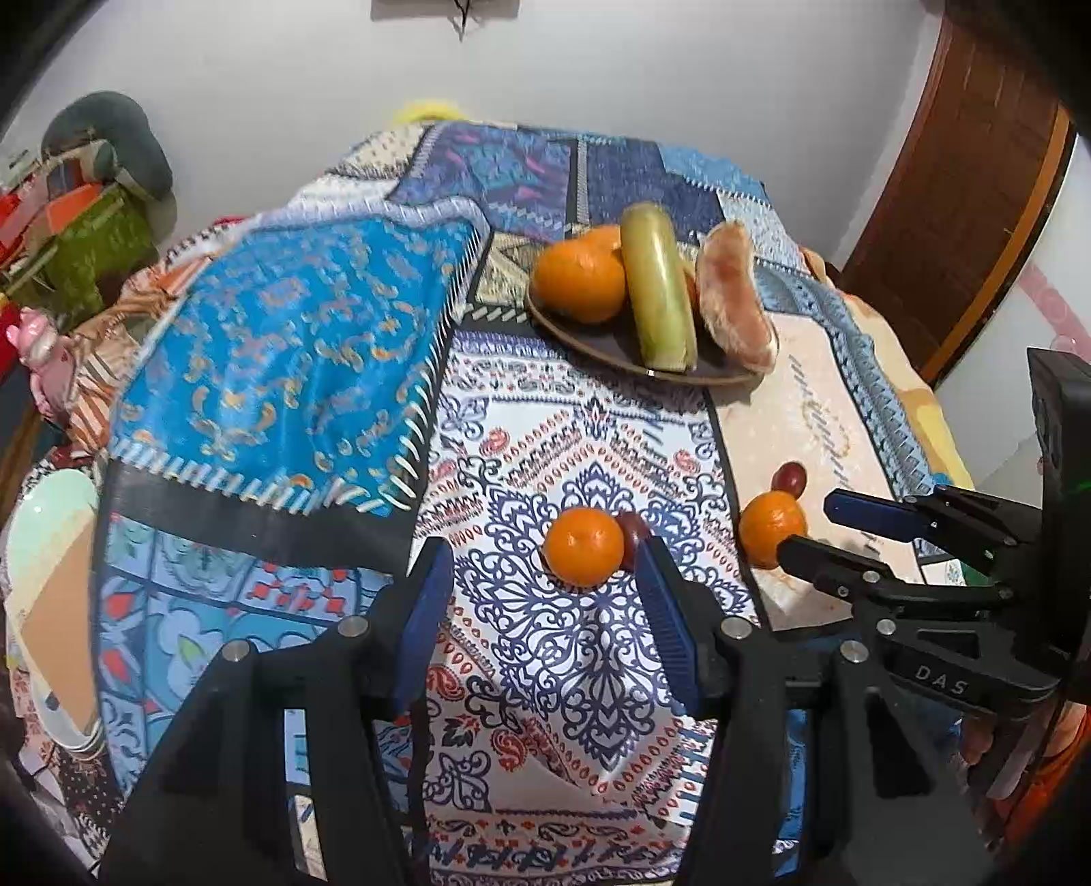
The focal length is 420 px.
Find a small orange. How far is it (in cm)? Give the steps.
Position in the image: (585, 540)
Edges: (555, 575), (612, 518)
Size in the image = √((612 - 555)² + (575 - 518)²) = 81 px
True size ≈ 3.4 cm
Distance = focal length × true size / size in the image = 420 × 3.4 / 81 = 17.6 cm
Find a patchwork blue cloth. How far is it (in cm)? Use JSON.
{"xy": [286, 389], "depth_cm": 19.4}
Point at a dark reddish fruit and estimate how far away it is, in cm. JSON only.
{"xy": [789, 478], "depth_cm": 21.6}
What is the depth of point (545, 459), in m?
0.215
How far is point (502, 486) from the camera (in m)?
0.205
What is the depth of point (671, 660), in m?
0.082
